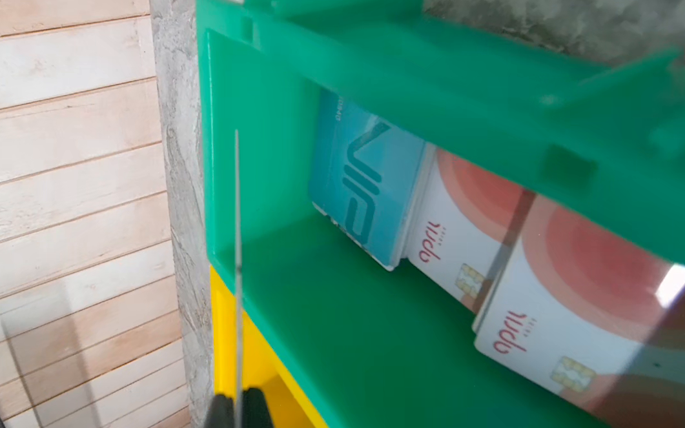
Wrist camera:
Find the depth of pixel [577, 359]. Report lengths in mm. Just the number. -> 158
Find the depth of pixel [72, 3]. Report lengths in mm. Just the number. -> 344
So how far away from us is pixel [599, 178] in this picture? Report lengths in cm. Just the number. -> 7.2
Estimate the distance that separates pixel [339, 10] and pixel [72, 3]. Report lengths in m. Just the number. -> 0.349
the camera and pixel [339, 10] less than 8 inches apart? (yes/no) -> yes
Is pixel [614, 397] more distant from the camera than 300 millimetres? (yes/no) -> no
